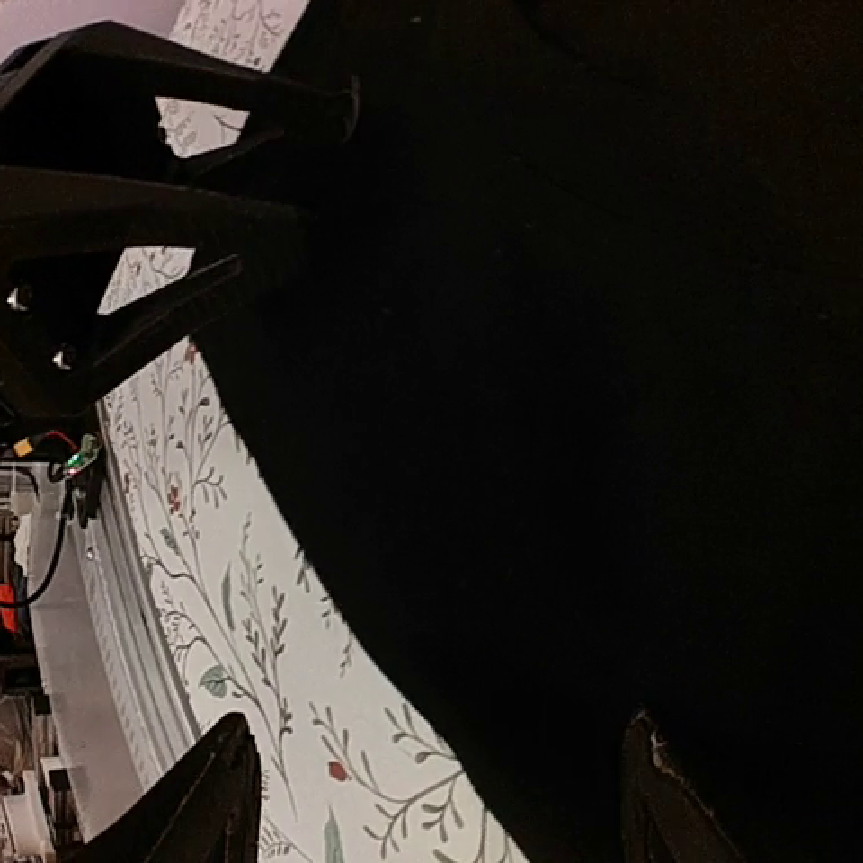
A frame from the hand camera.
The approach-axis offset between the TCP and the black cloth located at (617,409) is 1.6 inches.
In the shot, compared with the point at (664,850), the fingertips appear higher.
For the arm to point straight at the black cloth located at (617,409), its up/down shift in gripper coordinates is 1.7 inches up.
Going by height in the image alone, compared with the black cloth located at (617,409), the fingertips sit lower.
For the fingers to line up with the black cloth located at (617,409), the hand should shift 1.3 inches to the right.
